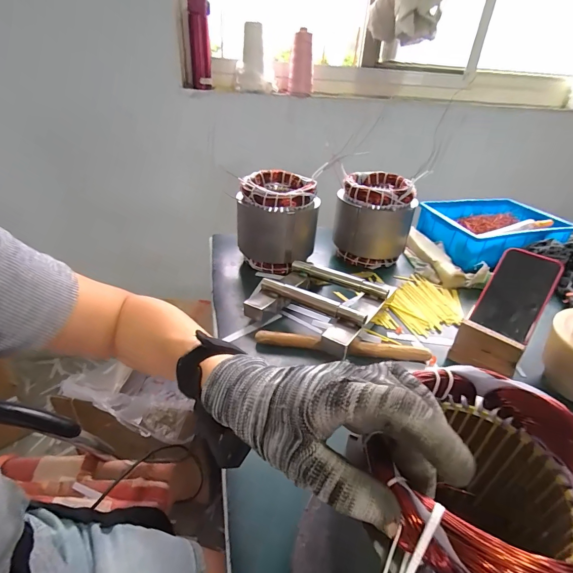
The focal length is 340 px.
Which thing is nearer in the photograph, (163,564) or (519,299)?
(163,564)

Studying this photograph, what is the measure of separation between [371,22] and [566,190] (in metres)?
1.151

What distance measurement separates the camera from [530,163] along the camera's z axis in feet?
4.697

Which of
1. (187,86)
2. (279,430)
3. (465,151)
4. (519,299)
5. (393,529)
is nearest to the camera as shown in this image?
(393,529)

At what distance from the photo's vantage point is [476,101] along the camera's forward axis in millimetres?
1239

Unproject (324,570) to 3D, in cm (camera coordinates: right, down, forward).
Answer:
(3.0, 22.5, 27.0)

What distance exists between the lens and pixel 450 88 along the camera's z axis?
118.7 cm

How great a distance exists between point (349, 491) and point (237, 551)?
0.191 metres

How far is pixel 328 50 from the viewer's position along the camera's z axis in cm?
125.6

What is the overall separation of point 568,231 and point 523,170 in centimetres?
92.4

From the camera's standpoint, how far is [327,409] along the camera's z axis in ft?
0.578

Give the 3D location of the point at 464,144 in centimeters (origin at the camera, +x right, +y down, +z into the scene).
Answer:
(74.7, -59.4, 142.6)

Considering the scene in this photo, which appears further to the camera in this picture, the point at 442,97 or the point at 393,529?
the point at 442,97

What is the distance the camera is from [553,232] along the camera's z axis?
2.348ft

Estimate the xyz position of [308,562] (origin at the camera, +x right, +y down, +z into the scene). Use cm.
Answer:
(1.8, 22.3, 27.5)

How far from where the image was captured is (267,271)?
66.5 cm

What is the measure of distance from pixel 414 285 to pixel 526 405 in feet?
1.463

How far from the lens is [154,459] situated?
58.6cm

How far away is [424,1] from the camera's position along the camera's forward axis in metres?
0.867

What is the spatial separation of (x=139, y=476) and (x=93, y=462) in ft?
0.270

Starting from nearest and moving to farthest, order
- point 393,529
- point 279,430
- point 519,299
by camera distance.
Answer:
point 393,529 → point 279,430 → point 519,299

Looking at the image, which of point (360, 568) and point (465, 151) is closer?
point (360, 568)

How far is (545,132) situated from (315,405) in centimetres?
163.8
